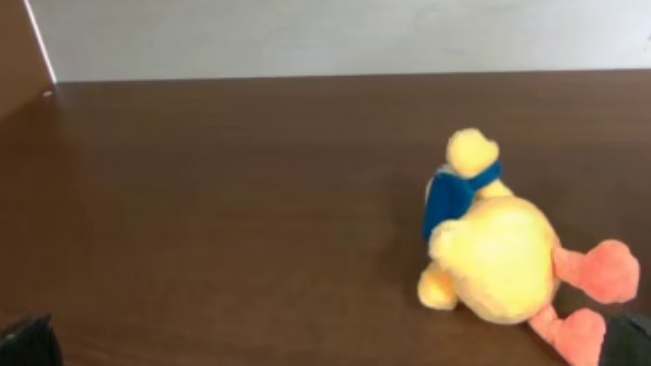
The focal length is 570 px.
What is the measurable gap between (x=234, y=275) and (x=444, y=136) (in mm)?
227

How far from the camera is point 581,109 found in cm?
50.9

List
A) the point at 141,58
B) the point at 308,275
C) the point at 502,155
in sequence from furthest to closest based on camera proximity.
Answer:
1. the point at 141,58
2. the point at 502,155
3. the point at 308,275

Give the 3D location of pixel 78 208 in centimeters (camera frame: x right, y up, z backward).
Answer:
(-20.7, -2.1, -48.3)

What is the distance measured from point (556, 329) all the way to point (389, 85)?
36.6cm

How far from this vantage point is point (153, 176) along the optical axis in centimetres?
50.9

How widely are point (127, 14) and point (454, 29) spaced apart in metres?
0.384

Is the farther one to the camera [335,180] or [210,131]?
[210,131]

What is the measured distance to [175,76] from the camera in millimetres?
706

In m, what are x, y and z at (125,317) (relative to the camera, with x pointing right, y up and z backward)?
(-0.125, -0.084, -0.366)

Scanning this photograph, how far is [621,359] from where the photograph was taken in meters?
0.091

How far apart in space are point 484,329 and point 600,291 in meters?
0.070

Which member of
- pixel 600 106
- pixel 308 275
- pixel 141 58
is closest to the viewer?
pixel 308 275

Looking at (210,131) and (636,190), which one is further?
(210,131)

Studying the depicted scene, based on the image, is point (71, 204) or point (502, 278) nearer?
point (502, 278)

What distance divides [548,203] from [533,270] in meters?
0.124

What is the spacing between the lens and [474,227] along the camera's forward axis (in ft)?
0.969

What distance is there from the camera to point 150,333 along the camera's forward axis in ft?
1.153

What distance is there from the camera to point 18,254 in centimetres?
43.9

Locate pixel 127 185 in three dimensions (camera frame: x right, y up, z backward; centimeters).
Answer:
(-17.3, -0.2, -50.4)

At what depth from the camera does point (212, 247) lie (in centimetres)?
41.5

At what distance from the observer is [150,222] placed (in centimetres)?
45.1

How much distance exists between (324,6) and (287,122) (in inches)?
5.62
